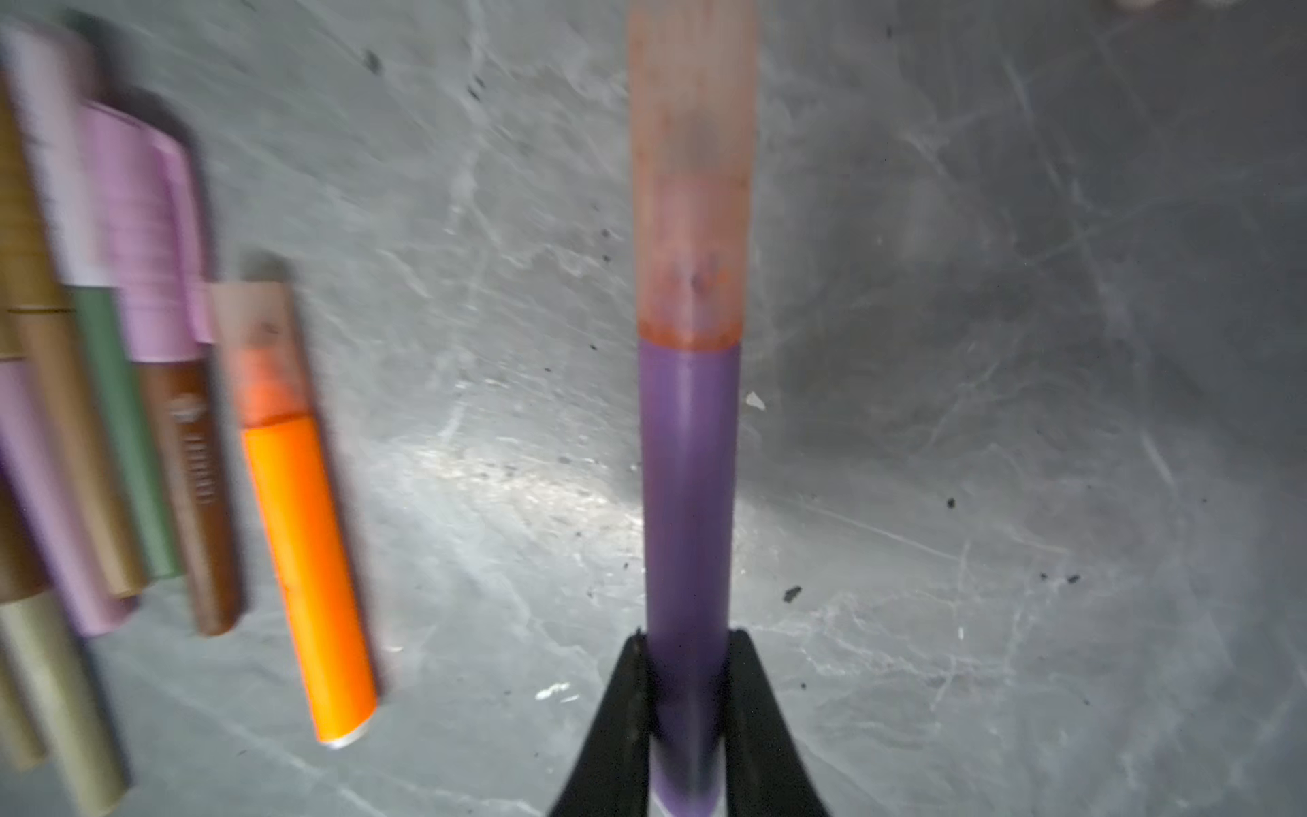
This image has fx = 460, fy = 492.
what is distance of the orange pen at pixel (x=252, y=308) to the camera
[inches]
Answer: 4.7 inches
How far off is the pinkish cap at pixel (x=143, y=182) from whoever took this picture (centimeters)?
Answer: 11.3 centimeters
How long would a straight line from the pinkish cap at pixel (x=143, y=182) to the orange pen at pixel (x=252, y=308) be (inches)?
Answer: 1.4 inches
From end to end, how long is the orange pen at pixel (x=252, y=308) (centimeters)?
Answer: 12.9 centimeters
